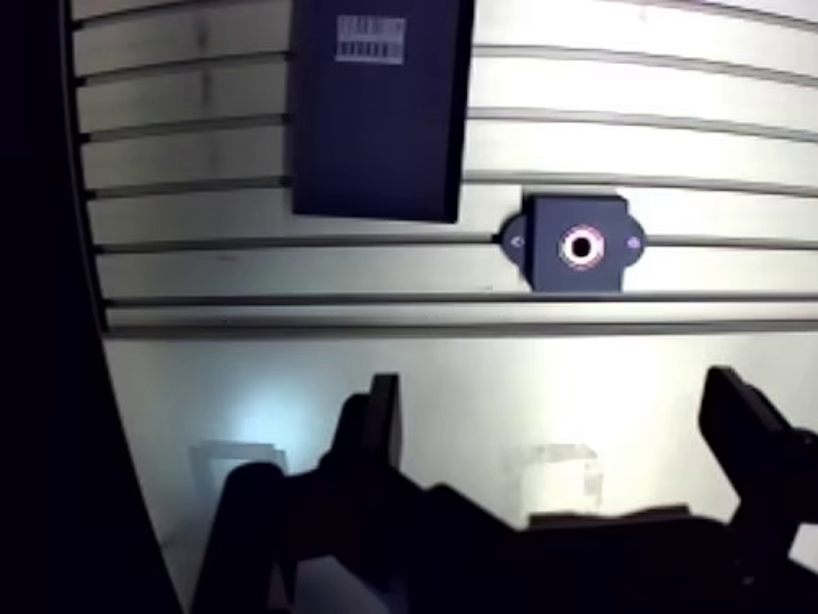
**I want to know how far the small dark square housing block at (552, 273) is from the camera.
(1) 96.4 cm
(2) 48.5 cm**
(2)

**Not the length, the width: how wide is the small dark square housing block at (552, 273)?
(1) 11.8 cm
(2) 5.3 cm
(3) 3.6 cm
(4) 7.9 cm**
(4)

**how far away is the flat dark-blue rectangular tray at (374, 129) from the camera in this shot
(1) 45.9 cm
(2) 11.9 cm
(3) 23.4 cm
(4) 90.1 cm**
(1)

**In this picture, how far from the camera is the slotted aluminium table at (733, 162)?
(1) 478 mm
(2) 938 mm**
(1)

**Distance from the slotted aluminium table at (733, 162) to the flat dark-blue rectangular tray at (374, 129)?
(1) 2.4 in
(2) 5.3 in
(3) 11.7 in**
(3)

